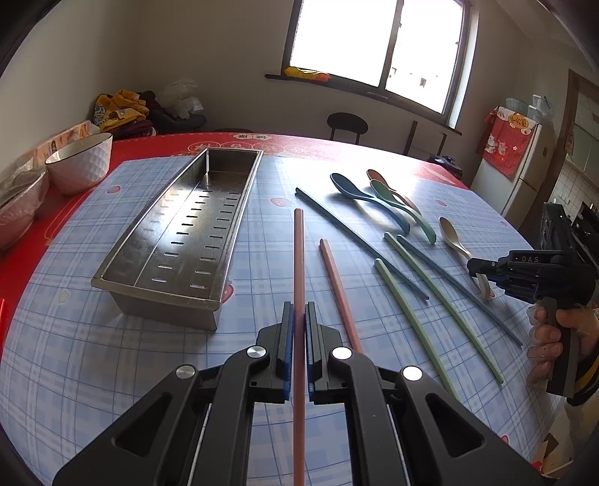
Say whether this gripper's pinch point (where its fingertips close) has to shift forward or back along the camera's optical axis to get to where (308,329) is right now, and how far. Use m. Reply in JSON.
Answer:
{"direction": "back", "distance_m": 0.032}

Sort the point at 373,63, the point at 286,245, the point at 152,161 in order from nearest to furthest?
1. the point at 286,245
2. the point at 152,161
3. the point at 373,63

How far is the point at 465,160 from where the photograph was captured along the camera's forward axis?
1.553 m

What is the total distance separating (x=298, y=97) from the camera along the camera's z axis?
3.605 feet

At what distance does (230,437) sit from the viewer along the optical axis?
4.0 centimetres

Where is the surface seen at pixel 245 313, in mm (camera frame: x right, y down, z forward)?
(-39, 48, 164)

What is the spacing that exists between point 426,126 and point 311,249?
170.0 cm

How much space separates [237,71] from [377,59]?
928 millimetres

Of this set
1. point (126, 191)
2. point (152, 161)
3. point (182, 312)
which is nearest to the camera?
point (182, 312)

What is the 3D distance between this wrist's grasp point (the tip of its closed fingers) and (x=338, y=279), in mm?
77

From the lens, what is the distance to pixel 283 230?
0.250 m

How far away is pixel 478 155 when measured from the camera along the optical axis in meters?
1.482

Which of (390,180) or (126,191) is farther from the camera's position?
(390,180)

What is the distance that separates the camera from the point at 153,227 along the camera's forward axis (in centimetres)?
18.9

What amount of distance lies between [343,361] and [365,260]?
0.170m

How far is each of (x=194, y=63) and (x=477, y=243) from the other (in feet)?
4.596

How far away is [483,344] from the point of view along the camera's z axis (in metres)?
0.161

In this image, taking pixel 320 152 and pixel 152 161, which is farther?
pixel 320 152

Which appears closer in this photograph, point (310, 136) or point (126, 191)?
point (126, 191)

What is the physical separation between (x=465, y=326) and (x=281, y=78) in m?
1.323

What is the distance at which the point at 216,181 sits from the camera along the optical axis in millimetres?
315

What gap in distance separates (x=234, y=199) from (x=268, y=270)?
12.6 centimetres

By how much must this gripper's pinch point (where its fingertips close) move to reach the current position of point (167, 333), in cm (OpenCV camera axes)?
(-9.2, 2.5, 0.5)

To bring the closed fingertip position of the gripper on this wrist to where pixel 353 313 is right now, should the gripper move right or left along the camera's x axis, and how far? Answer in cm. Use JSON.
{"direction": "right", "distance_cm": 4.6}

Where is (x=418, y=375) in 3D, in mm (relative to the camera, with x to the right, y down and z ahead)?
(41, 43, 62)

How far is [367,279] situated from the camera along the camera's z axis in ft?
0.692

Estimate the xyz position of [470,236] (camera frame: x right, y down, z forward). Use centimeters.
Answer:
(31.3, -2.3, 33.2)
